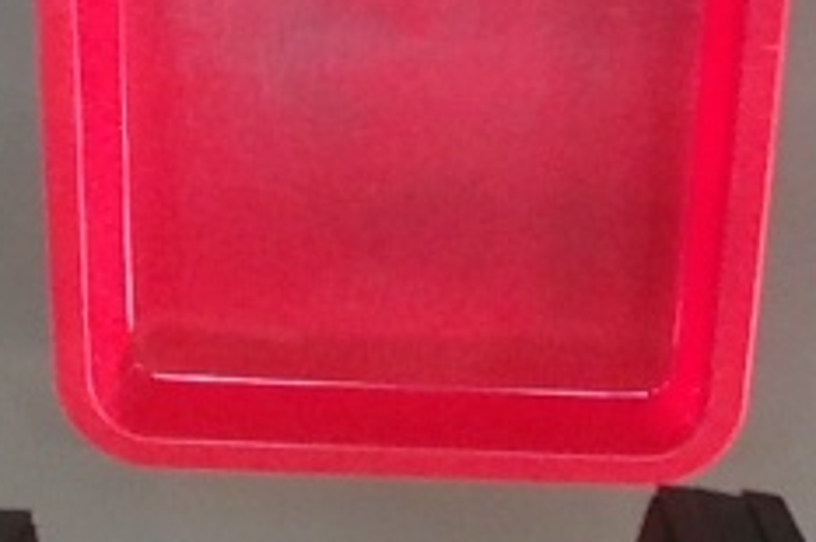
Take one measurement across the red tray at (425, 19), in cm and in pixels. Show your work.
Physical size ≈ 26.5 cm
Opposite edges: (40, 12), (785, 33)
Size in the image = √((785 - 40)² + (33 - 12)²) = 745 px
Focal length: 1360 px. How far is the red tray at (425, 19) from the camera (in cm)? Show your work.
Distance = focal length · physical size / size in the image = 1360 · 26.5 / 745 = 48.4 cm
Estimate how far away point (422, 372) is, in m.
0.546
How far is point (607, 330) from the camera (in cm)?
54.0
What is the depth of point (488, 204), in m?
0.527
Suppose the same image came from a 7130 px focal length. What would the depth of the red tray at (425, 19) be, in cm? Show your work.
Distance = focal length · physical size / size in the image = 7130 · 26.5 / 745 = 253.6 cm
